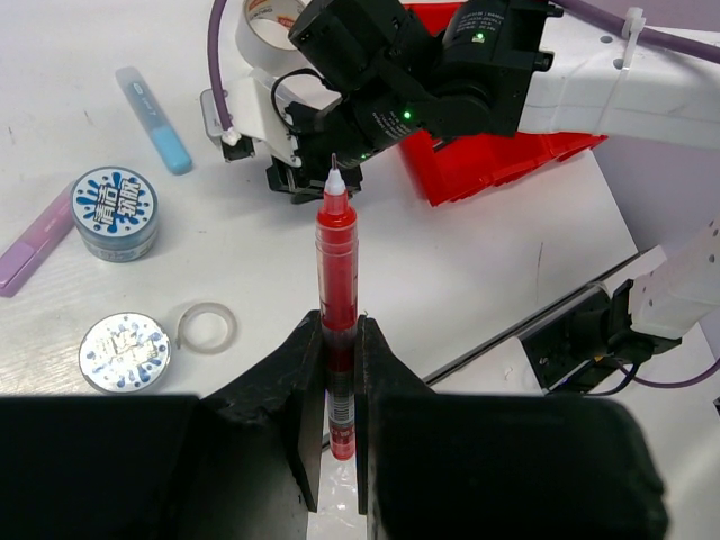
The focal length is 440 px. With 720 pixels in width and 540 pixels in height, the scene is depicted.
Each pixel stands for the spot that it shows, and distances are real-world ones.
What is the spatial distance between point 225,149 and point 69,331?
212mm

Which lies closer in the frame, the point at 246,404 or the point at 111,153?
the point at 246,404

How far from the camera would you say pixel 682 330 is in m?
0.465

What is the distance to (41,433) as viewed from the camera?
32 mm

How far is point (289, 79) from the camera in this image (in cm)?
53.0

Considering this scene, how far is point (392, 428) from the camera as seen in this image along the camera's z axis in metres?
0.033

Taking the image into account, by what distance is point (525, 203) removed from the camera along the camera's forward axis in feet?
2.165

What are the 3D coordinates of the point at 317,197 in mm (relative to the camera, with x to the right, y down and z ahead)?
(-47, -85, 488)

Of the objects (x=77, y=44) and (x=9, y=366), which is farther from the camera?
(x=77, y=44)

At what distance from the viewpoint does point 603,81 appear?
258 millimetres

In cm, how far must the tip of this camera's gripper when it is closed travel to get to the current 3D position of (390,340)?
36.7

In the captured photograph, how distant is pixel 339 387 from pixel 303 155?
28.9 centimetres

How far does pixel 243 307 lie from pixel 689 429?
72.8 centimetres

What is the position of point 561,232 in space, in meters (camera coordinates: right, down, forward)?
(0.312, -0.065, 0.680)

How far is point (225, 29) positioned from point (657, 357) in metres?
0.783

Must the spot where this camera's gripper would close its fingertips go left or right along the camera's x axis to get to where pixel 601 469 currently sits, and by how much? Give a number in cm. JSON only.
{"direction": "right", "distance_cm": 2.3}

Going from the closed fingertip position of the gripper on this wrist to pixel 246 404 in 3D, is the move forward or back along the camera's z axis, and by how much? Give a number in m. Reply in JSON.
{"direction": "back", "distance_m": 0.076}

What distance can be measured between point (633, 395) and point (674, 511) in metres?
0.173

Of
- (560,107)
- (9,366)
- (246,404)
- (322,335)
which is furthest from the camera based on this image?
(9,366)

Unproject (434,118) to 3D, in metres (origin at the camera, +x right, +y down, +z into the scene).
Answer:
(0.051, -0.106, 0.302)

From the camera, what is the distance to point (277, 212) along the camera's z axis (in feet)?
1.593

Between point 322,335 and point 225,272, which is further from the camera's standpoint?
point 225,272

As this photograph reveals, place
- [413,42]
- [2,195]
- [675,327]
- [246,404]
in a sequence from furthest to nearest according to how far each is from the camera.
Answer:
[675,327] → [2,195] → [413,42] → [246,404]

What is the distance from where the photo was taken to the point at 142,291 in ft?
1.344

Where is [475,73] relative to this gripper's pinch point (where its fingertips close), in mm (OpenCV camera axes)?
(78, -141, 123)

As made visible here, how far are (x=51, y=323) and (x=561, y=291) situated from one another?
0.627m

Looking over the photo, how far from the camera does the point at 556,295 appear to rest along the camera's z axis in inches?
25.29
